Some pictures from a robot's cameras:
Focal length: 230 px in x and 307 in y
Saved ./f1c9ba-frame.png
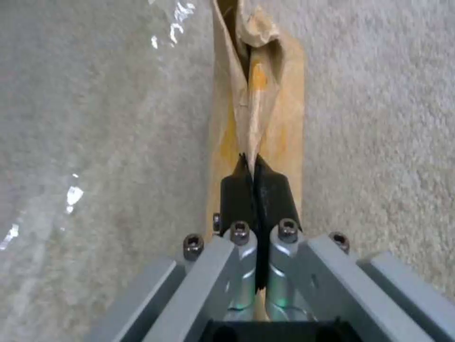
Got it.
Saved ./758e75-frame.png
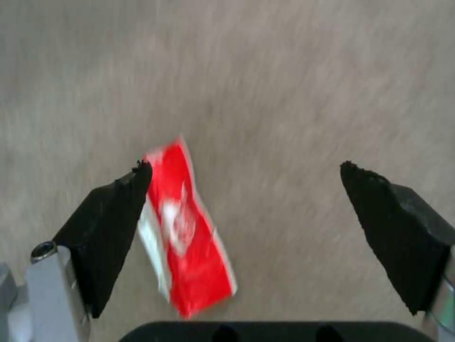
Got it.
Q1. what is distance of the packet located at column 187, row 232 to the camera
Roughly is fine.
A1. It's roughly 11 inches from the lens.

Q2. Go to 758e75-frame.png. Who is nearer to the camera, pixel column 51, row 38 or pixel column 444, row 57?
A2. Closer: pixel column 51, row 38

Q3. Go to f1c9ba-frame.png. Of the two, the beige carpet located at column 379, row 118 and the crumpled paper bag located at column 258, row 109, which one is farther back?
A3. The beige carpet is deeper.

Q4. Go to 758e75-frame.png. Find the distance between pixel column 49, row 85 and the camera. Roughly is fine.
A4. I'd estimate 13 inches.

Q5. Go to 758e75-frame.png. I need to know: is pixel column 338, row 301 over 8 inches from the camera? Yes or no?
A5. Yes.

